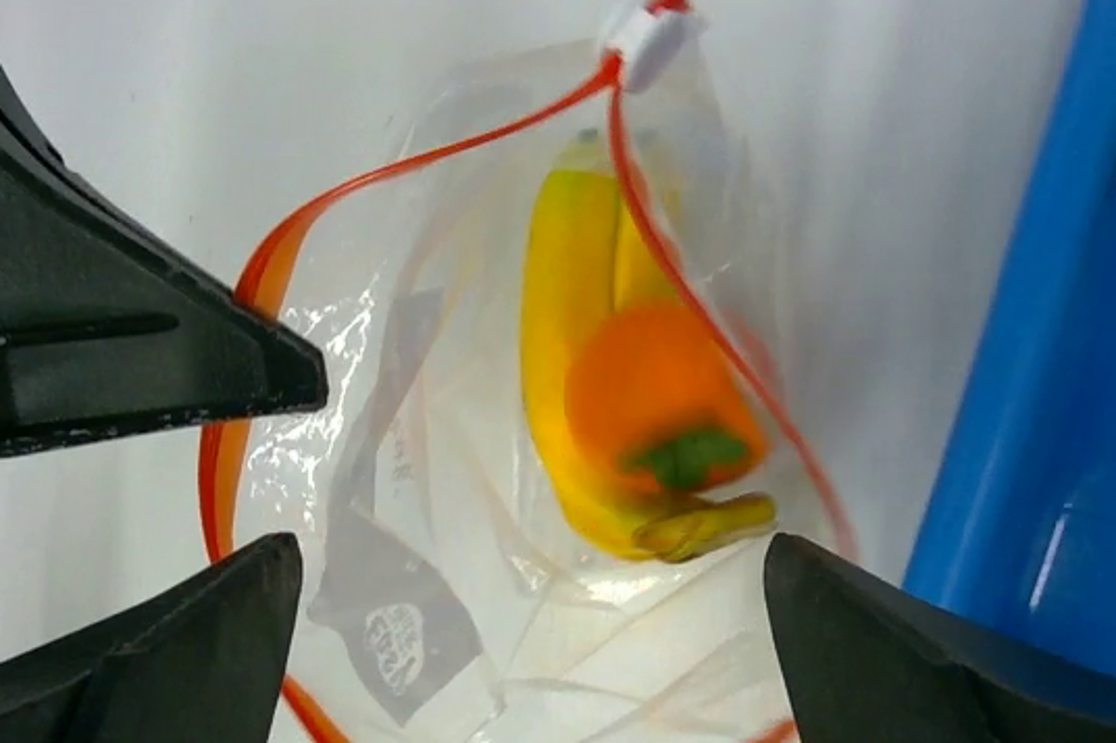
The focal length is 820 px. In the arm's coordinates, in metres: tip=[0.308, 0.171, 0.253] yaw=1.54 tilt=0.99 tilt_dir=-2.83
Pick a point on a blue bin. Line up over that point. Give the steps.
Blue bin: at (1056, 542)
Where the gripper would land: (780, 509)
Offset right in the picture ≈ 0.105 m
Offset up in the picture ≈ -0.012 m
Picture right, in the arm's axes = (cos(yaw), sin(yaw)) = (cos(1.54), sin(1.54)) = (0.031, 1.000)
Picture up, in the arm's axes = (-sin(yaw), cos(yaw)) = (-1.000, 0.031)
Move = offset right · picture right + offset up · picture up = 0.105 · (0.031, 1.000) + (-0.012) · (-1.000, 0.031) = (0.015, 0.105) m
New position = tip + move = (0.308, 0.171) + (0.015, 0.105) = (0.323, 0.276) m
Distance to move = √(0.015² + 0.105²) = 0.106 m
Lined up before the move (within 0.02 m)? 0.106 ≥ 0.02, so no
